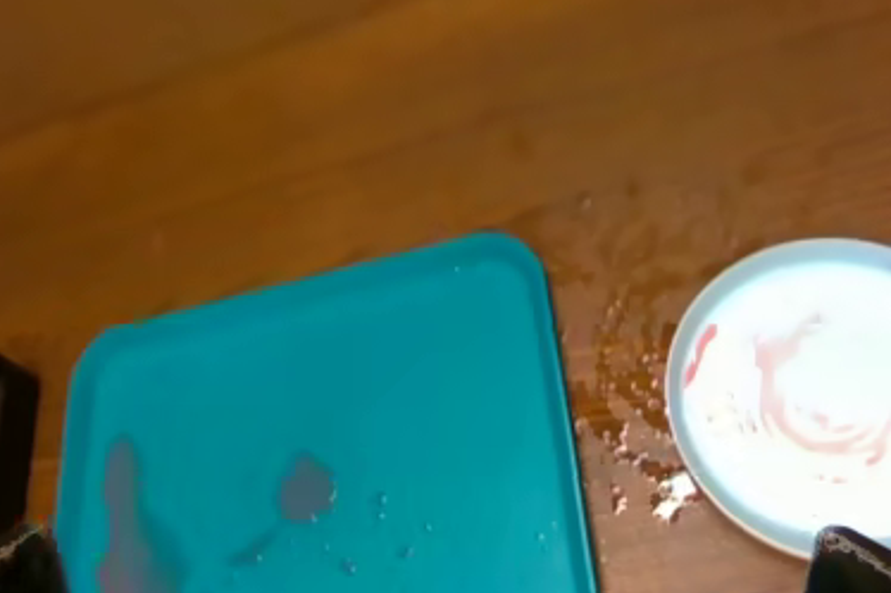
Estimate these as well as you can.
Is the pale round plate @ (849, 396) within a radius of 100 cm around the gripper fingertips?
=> Yes
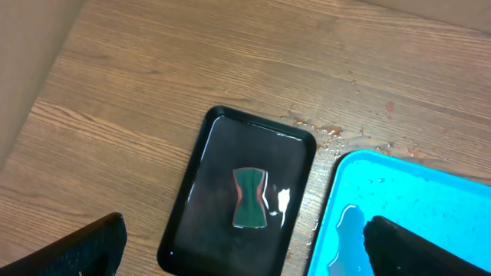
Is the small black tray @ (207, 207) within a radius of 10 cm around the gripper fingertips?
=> No
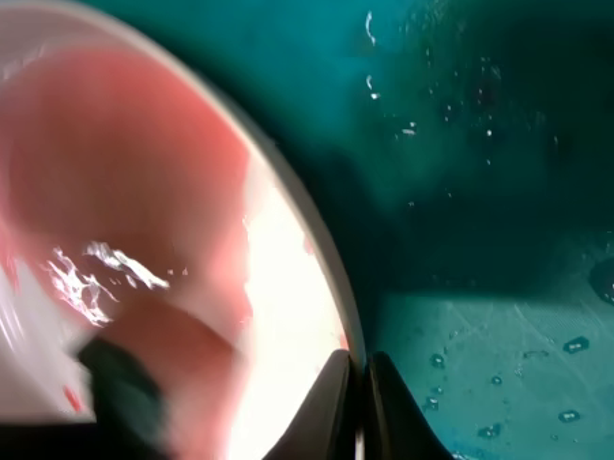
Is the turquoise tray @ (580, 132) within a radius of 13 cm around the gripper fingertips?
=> Yes
